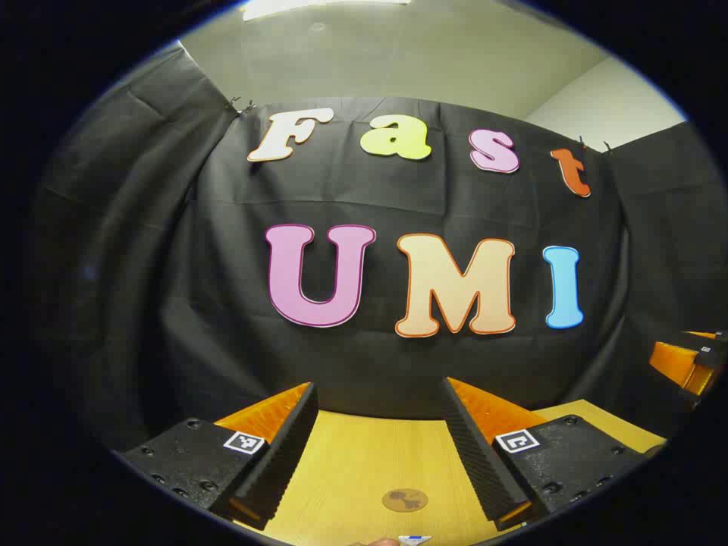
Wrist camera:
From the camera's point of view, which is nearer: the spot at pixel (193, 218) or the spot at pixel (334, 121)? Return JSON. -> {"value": "spot at pixel (193, 218)"}
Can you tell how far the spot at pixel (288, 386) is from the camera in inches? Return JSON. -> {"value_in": 25.1}
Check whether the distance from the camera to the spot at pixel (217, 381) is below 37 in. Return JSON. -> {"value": true}
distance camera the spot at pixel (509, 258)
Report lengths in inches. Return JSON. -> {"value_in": 24.1}
